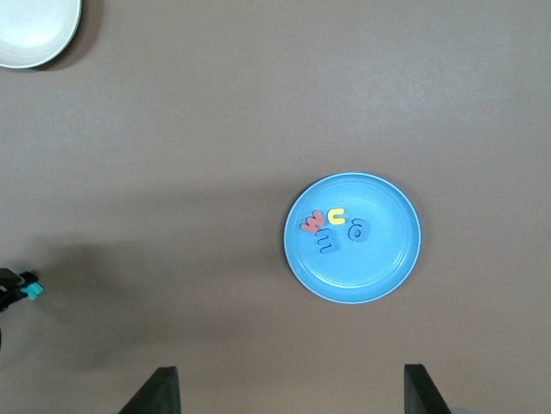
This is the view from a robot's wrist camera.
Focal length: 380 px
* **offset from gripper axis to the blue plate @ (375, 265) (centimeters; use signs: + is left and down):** (-10.1, 3.9)
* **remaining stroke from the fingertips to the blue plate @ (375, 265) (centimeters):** 41.2
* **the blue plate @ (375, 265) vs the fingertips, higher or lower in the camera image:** higher
